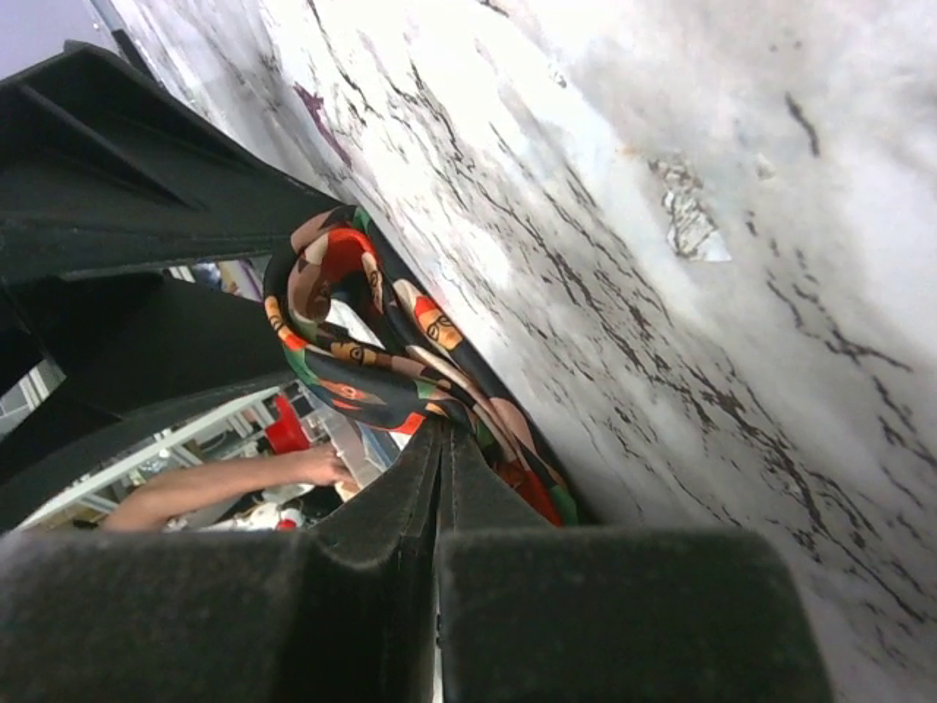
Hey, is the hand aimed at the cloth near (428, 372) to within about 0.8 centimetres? no
